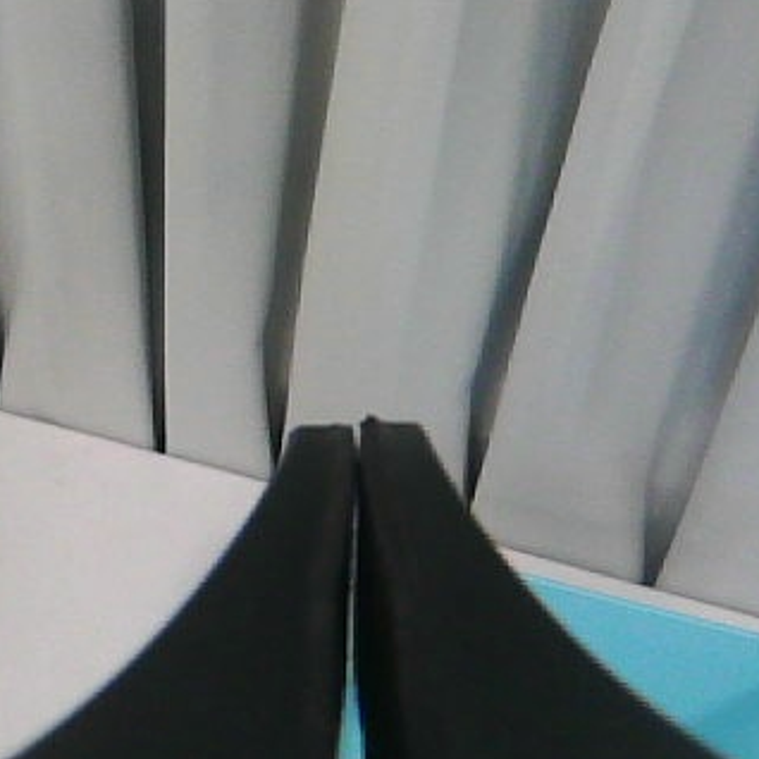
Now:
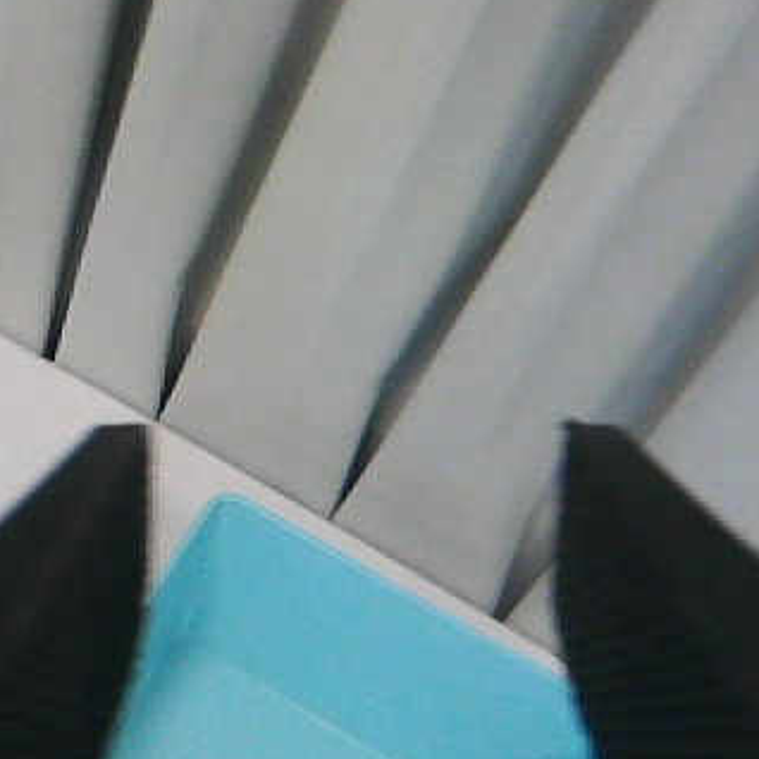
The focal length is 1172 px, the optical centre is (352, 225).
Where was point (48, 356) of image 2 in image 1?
[160, 450]
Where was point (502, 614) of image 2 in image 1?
[650, 580]
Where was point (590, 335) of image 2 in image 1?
[655, 290]
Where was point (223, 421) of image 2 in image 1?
hidden
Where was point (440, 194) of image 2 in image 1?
[473, 197]
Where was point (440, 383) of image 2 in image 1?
[526, 374]
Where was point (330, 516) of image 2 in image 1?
hidden
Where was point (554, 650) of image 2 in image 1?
[714, 602]
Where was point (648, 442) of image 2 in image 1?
[740, 378]
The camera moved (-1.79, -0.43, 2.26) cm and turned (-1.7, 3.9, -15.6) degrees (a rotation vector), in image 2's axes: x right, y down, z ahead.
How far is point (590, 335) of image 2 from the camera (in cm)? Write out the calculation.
Same point in image 1: (655, 290)
Lens distortion: small
Corrected for the turn = (655, 290) rotated by (1.7, -3.9, 15.6) degrees = (548, 322)
Shift in x = 548 - 590 = -42 px
Pixels from centre = 548 - 352 = 196 px
Depth = (focal length × move right - pixels from centre × move ahead) / shift = (1172 × (-1.79) - 196 × 2.26) / (-42) = (-2097.88 - 442.96) / (-42) = -2540.84 / (-42) = 60.5 cm
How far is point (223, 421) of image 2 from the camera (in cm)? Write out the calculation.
Same point in image 1: hidden, so can't triangulate
Estimated depth ≈ 71.3 cm
